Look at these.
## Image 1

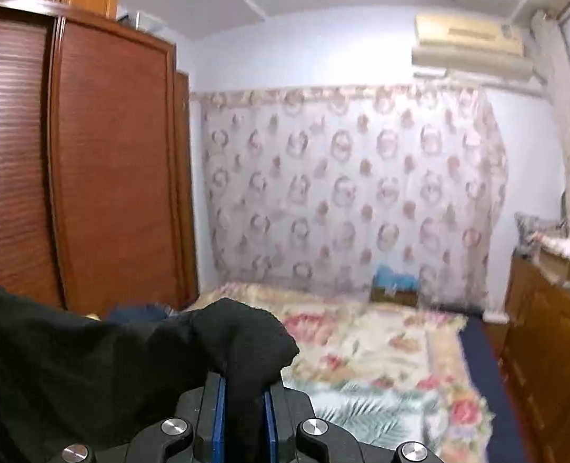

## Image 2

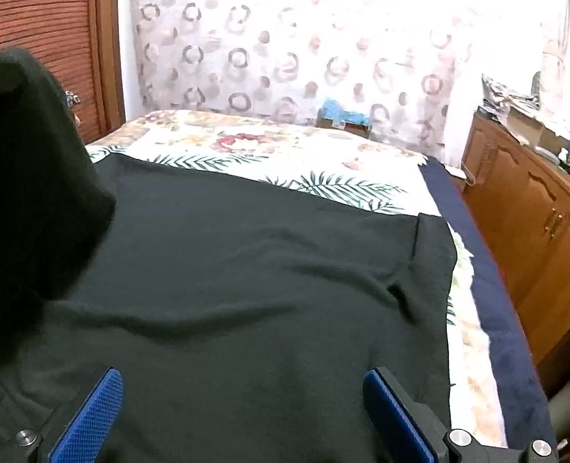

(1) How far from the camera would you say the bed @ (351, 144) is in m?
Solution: 1.41 m.
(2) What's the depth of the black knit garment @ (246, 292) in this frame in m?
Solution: 0.22 m.
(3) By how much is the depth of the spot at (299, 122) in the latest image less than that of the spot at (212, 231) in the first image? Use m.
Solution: 0.47 m.
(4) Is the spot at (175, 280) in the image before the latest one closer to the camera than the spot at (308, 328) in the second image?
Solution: Nope.
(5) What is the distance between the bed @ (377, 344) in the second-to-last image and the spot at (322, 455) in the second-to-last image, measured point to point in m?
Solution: 1.32 m.
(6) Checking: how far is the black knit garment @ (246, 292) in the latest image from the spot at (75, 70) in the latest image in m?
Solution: 1.37 m.
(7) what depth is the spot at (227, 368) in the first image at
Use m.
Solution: 0.10 m.
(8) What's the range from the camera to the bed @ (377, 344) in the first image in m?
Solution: 1.26 m.
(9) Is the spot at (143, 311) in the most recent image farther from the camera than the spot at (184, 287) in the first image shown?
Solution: Nope.
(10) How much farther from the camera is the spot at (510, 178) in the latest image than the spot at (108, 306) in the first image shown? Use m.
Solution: 0.24 m.
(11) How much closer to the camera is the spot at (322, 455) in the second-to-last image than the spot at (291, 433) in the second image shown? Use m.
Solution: 0.08 m.
